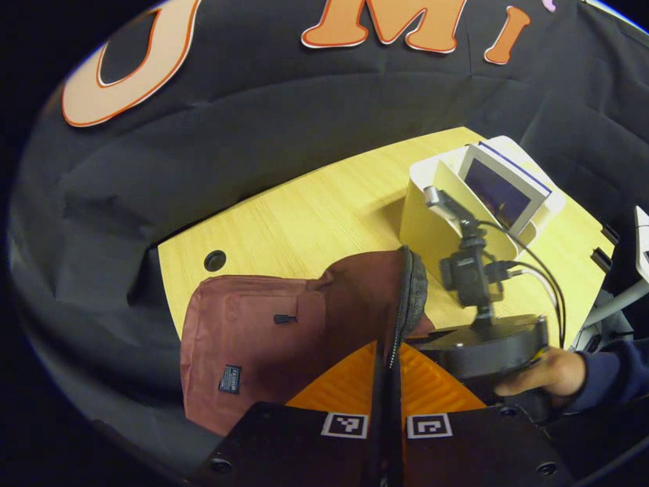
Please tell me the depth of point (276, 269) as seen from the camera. 44.8 cm.
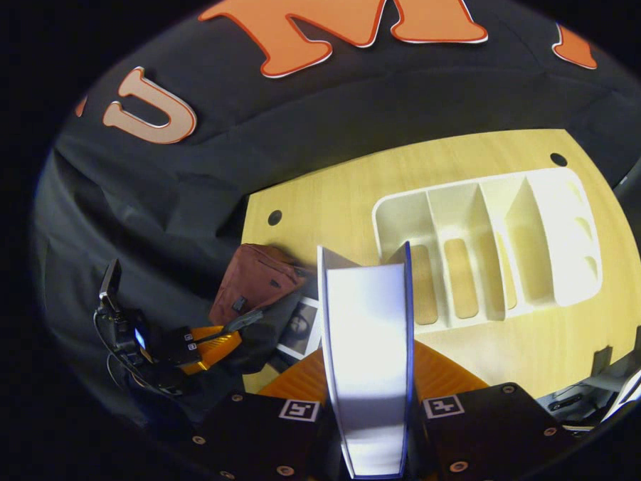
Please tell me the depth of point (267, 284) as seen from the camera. 47.3 cm.
